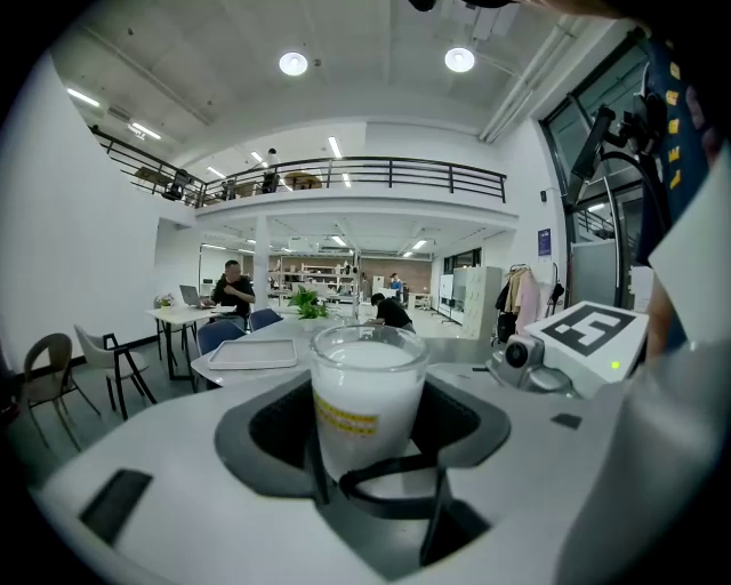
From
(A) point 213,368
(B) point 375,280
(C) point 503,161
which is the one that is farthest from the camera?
(B) point 375,280

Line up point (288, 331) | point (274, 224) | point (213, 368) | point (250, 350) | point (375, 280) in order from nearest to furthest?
point (213, 368) < point (250, 350) < point (288, 331) < point (274, 224) < point (375, 280)

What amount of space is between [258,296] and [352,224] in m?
2.989

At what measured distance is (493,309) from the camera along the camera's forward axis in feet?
11.262

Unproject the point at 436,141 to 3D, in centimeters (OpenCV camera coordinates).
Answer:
(165.9, -343.0, 310.8)

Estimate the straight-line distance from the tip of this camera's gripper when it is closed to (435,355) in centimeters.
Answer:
303.2

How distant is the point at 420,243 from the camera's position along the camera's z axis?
4.945m

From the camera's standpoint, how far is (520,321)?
89.16 inches

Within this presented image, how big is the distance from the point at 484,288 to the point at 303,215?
4252 millimetres

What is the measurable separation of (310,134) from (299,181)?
2.514 meters

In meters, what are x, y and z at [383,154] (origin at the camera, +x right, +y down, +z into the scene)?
(0.395, -2.968, 3.250)

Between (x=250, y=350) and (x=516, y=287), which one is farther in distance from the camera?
(x=516, y=287)

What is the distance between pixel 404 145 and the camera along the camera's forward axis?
3184mm

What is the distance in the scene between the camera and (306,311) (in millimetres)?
1128

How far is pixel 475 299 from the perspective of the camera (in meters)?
3.781

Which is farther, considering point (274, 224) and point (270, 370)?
point (274, 224)

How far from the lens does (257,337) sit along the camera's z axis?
3.093ft

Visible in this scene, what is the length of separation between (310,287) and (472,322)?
3.875m

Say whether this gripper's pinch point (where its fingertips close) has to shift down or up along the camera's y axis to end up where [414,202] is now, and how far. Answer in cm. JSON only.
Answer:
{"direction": "up", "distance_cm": 166.1}

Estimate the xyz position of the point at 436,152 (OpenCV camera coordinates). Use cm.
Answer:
(161.2, -307.7, 313.3)

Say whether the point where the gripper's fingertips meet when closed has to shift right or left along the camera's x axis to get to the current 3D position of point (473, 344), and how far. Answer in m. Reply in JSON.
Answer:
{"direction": "right", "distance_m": 2.210}

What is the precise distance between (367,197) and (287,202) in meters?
1.662

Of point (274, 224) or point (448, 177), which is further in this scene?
point (274, 224)

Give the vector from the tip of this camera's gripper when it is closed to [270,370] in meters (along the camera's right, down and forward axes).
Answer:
(-0.401, 0.287, 0.512)

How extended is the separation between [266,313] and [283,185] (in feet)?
11.371

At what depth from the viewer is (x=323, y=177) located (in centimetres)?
343.1

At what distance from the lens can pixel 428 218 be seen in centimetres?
313.1
